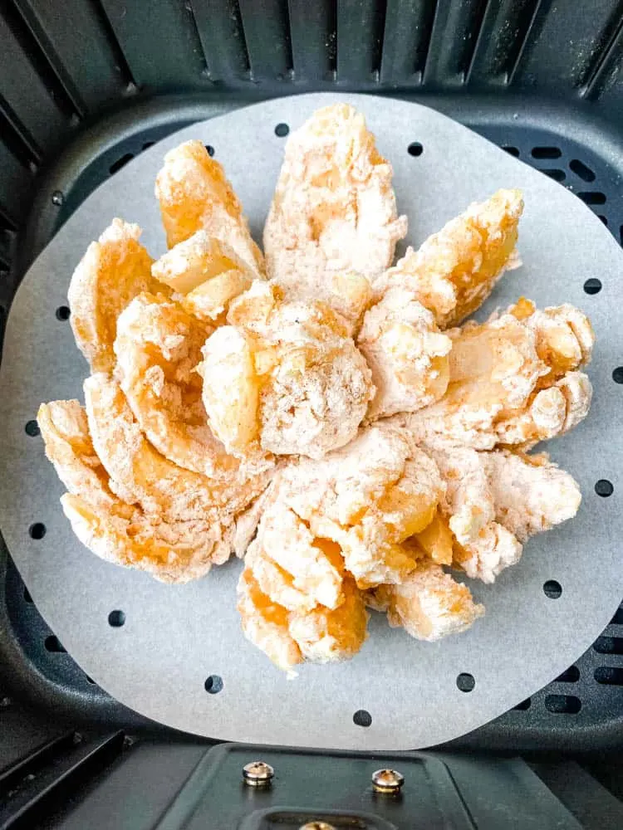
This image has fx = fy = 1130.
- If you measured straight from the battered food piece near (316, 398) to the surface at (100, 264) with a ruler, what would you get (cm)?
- 7.9cm
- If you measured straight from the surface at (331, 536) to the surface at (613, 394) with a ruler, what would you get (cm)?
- 11.9cm
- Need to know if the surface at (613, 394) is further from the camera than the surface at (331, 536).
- yep
